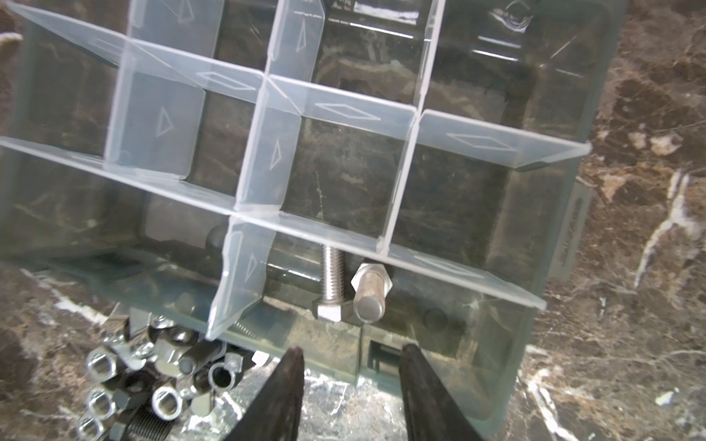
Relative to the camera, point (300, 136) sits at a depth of 6.8 inches.
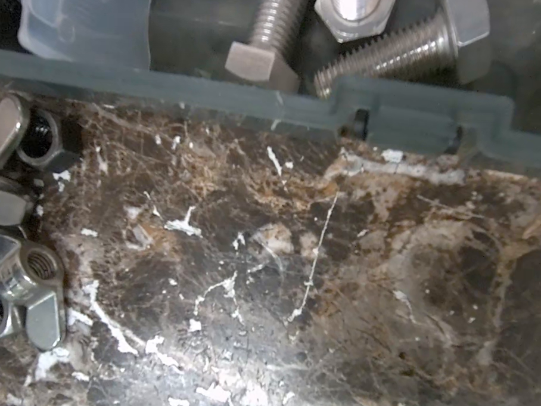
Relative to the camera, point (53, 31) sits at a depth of 4.4 inches.
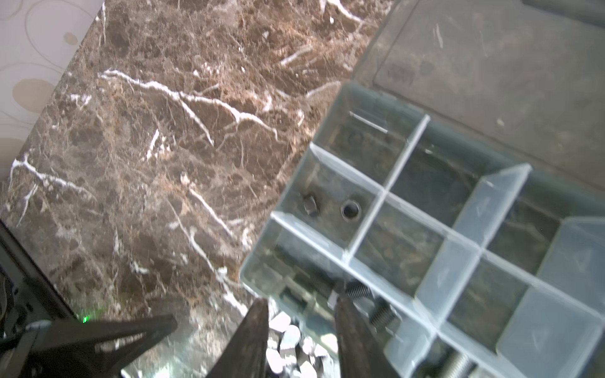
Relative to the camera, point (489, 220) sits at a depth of 6.1 inches.
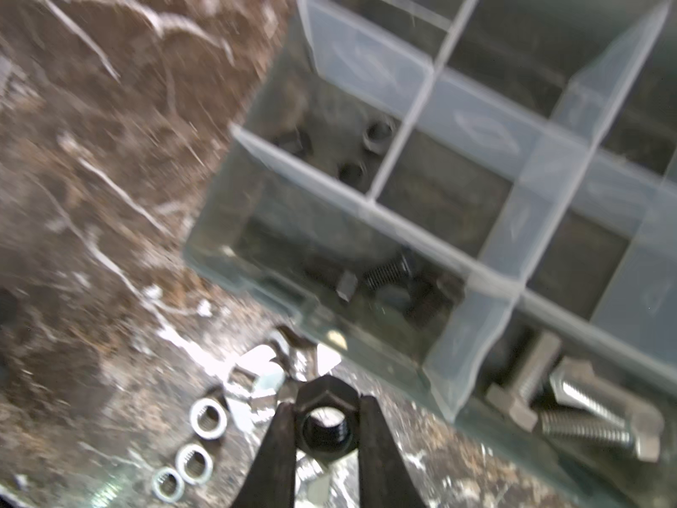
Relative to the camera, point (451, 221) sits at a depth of 7.2 inches.
